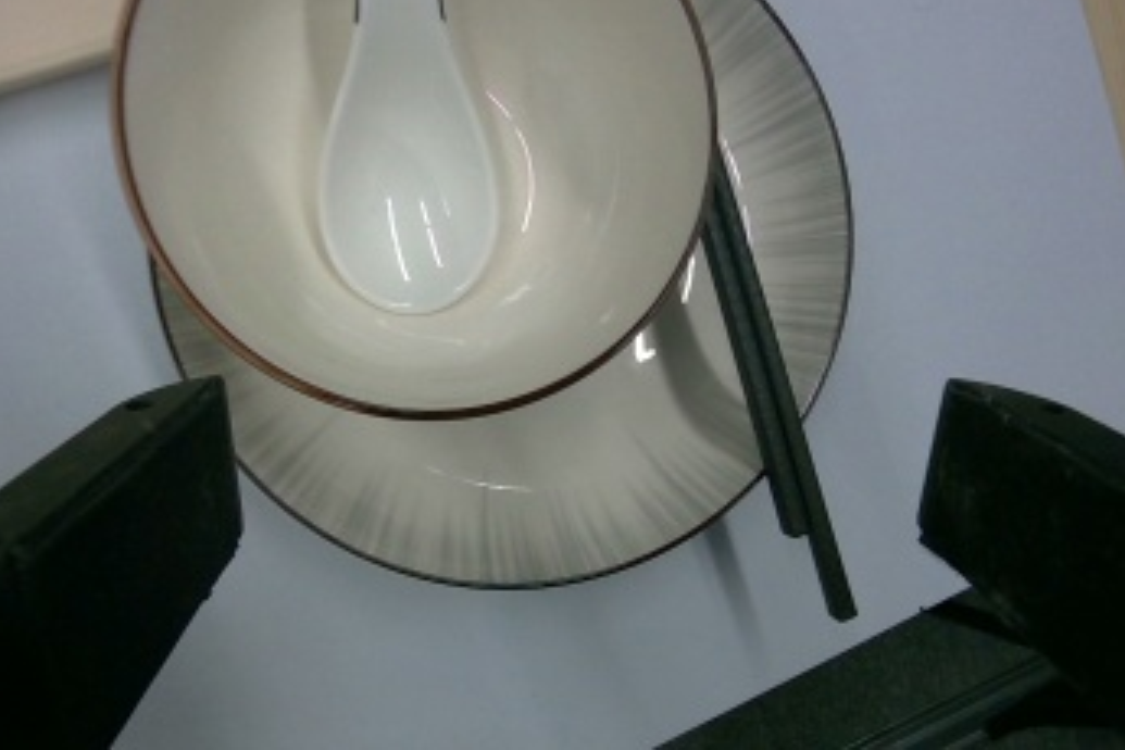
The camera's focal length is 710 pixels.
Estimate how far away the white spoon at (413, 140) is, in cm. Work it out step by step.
Physical size ≈ 3.7 cm
Opposite edges: (327, 140), (484, 140)
Size in the image = 484 - 327 = 157 px
Depth = focal length * physical size / size in the image = 710 * 3.7 / 157 = 16.7 cm
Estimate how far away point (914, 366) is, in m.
0.235
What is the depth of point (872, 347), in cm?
23.2
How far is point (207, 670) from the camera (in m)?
0.201
